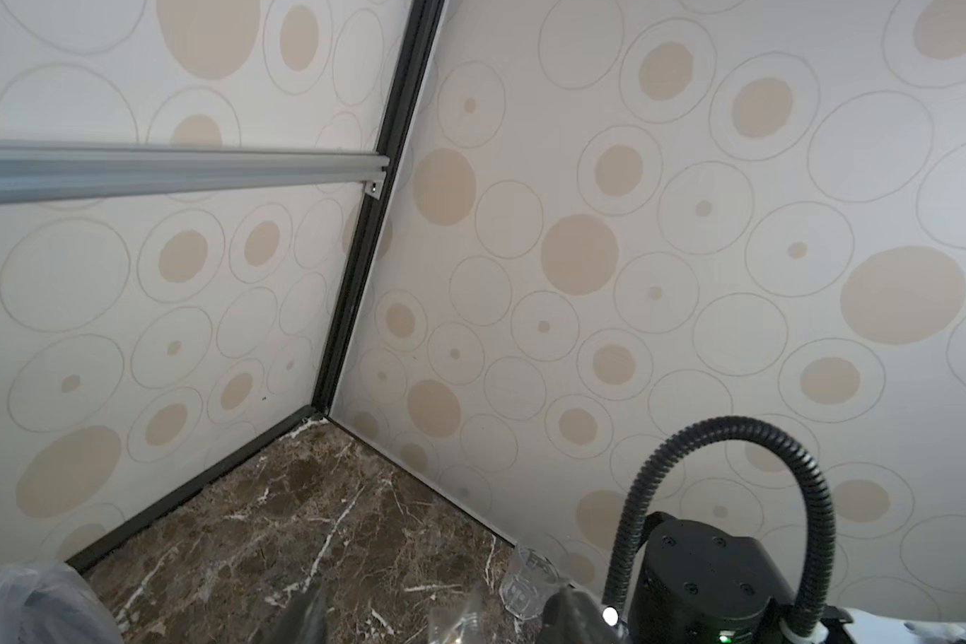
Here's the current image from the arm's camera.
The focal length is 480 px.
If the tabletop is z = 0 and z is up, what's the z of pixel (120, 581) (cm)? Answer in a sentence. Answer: Relative to the tabletop, the height of pixel (120, 581) is 0.0 cm.
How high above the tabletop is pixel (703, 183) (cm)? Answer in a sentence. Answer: Relative to the tabletop, the height of pixel (703, 183) is 56.3 cm.
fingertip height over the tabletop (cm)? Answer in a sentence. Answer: The tool tip's height over the tabletop is 48.2 cm.
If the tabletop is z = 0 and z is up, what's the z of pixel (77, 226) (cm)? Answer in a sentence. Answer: Relative to the tabletop, the height of pixel (77, 226) is 36.1 cm.
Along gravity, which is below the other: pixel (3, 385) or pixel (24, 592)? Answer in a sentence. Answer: Of pixel (3, 385) and pixel (24, 592), pixel (3, 385) is lower.
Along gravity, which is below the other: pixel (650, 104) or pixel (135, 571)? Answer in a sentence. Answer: The one that's lower is pixel (135, 571).
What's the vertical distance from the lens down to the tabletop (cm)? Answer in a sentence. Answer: The camera is 56.6 cm above the tabletop.
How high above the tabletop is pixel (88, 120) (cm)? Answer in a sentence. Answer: Relative to the tabletop, the height of pixel (88, 120) is 44.4 cm.
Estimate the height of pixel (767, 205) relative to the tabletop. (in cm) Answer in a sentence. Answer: Pixel (767, 205) is 56.9 cm above the tabletop.
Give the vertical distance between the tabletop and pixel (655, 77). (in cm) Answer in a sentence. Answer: Pixel (655, 77) is 64.3 cm above the tabletop.
